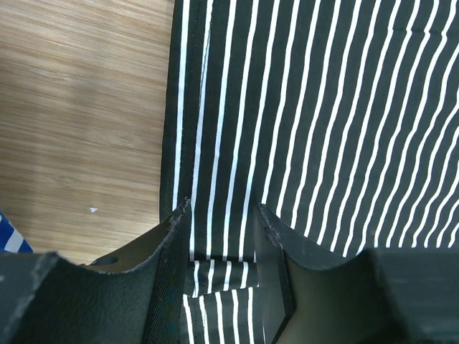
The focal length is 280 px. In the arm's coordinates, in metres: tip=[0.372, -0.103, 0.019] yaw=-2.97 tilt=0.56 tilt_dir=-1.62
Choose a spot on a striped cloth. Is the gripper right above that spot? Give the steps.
Striped cloth: at (221, 276)
Where the gripper would land: (222, 203)
Gap right in the image ≈ -0.001 m
Gap up in the image ≈ -0.047 m
Image right, in the arm's axes = (cos(yaw), sin(yaw)) = (cos(-2.97), sin(-2.97)) = (-0.985, -0.171)
Image up, in the arm's axes = (-sin(yaw), cos(yaw)) = (0.171, -0.985)
Move = gap right × image right + gap up × image up = -0.001 × (-0.985, -0.171) + (-0.047) × (0.171, -0.985) = (-0.007, 0.046) m
Target = tip + move = (0.372, -0.103) + (-0.007, 0.046) = (0.365, -0.057) m
Length of the move = √((-0.007)² + 0.046²) = 0.047 m
Lined up (within 0.02 m)? 0.047 ≥ 0.02, so no
